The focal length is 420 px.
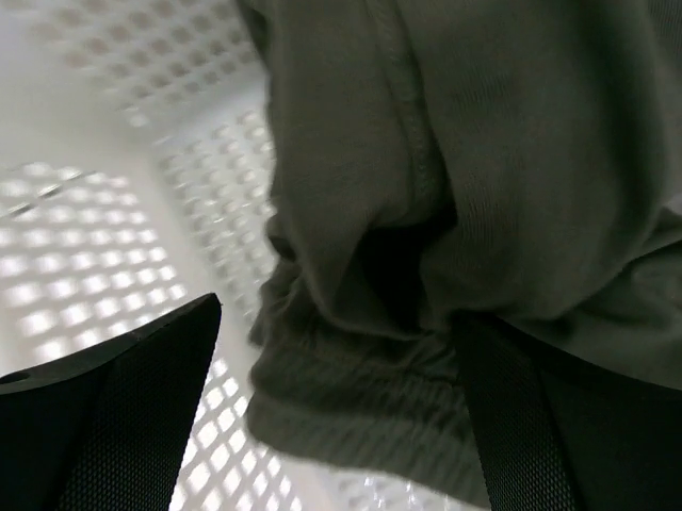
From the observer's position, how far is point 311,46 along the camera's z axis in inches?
3.34

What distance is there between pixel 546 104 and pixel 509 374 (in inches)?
2.32

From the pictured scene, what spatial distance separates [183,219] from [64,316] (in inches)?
3.35

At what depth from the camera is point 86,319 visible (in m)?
0.229

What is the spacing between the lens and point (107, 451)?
83mm

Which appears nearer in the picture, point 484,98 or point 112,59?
point 484,98

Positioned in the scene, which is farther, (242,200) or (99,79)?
(242,200)

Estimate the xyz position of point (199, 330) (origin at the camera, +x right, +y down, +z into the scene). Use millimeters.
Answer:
(-48, 25, 131)

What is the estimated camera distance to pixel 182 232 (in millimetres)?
233

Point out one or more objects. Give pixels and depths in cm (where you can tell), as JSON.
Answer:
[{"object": "shorts", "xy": [512, 160], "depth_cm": 8.8}, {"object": "white mesh basket", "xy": [85, 245]}]

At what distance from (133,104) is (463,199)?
0.186 metres

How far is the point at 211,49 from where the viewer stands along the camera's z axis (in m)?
0.204

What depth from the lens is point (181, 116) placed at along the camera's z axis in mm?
223

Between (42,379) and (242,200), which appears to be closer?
(42,379)

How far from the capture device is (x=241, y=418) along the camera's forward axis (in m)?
0.221

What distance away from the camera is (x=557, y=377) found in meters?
0.079

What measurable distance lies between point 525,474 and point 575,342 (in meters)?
0.053

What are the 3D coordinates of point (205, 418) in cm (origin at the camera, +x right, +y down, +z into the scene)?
(-7.8, 8.9, 22.2)
